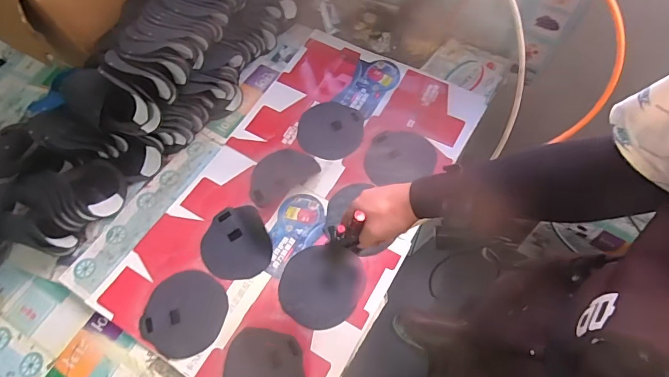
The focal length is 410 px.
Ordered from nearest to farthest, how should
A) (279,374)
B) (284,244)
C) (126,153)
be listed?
(279,374) < (284,244) < (126,153)

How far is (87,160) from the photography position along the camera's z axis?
2.869 ft

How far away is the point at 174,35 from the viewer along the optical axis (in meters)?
0.82

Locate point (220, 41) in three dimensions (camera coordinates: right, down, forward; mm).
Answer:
(-263, -339, 946)

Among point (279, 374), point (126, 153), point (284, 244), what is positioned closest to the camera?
point (279, 374)

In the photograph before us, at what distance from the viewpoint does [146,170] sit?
2.943ft

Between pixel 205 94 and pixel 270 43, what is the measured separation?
233mm

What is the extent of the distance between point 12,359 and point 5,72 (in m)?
0.77

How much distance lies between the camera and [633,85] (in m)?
0.85

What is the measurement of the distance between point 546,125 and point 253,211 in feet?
2.03

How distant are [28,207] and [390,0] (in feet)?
3.12

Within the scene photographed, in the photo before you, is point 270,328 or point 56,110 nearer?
point 270,328

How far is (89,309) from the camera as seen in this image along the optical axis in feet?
2.53

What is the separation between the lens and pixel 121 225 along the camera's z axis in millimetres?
841

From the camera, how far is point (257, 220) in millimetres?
819

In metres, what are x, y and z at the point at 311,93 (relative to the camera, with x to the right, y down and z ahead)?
(-0.053, -0.228, 0.978)

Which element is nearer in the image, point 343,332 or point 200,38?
point 343,332

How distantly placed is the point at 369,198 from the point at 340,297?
271 millimetres

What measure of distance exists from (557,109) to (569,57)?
0.331 ft

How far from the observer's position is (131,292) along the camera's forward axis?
78.1cm

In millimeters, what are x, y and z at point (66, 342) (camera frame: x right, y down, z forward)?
(-483, 277, 756)

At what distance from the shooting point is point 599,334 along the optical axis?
26.8cm

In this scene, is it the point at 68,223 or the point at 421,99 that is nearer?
the point at 68,223
